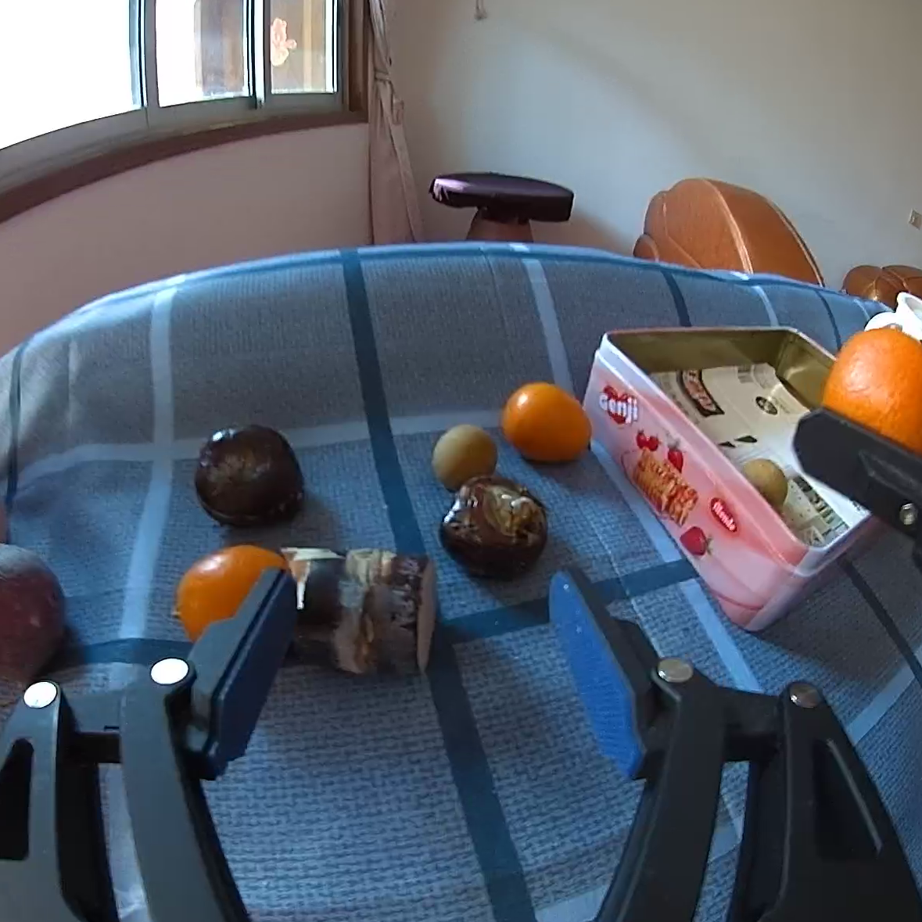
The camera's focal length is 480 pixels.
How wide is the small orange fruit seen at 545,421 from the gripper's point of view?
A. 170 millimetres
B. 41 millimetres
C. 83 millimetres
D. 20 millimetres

B

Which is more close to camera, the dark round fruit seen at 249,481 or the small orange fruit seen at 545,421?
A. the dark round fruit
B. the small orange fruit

A

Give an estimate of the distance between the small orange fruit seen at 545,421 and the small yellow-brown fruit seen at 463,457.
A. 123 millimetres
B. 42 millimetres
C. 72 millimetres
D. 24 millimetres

B

